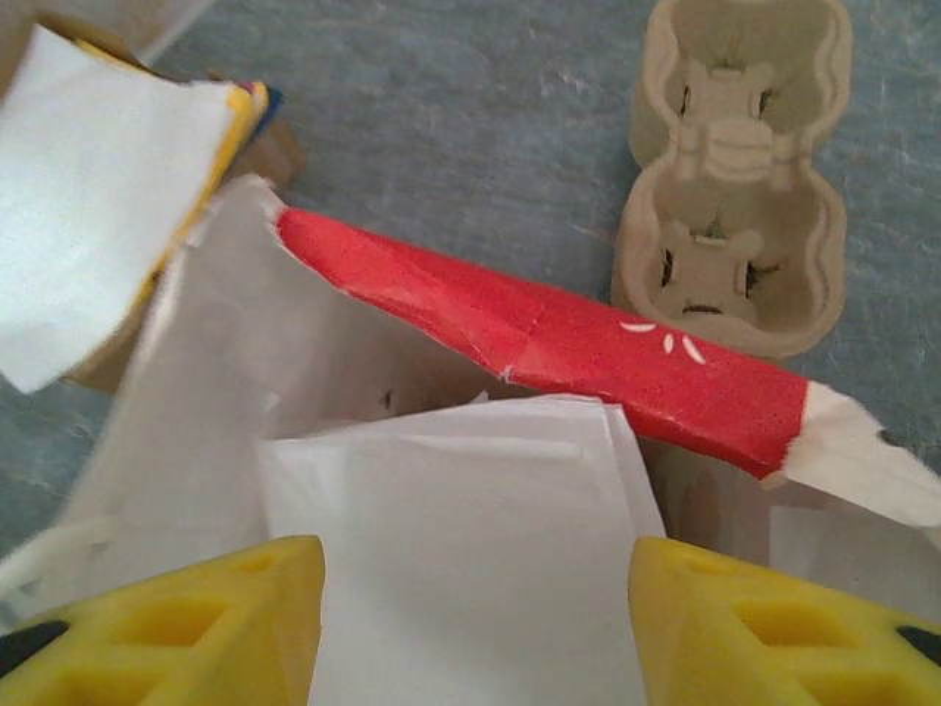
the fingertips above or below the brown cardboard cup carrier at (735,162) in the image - below
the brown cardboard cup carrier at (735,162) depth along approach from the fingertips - 23.4cm
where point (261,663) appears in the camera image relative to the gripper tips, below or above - below
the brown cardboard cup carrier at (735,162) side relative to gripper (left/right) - right
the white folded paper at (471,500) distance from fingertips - 2.8cm
